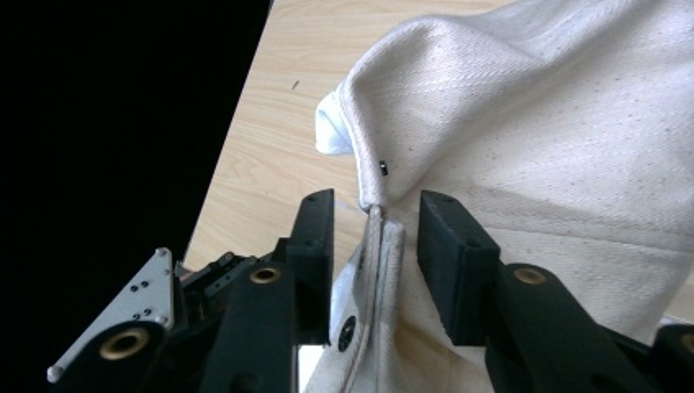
distance camera point x=234, y=192
In cm, please. Leave out the unit.
51.0
Is point x=297, y=38 nearer the camera than point x=213, y=292, or is it the reverse?
point x=213, y=292
Report the depth value at point x=277, y=202. In cm, please. Leave out the unit.
46.1
What's the distance to point x=282, y=158 from the camera position (cm)? Leave out the unit.
47.0
Is point x=288, y=151 more than 110cm from where the picture was taken?
nope
Let me know whether point x=256, y=182 is farther from the camera than 90cm.
nope
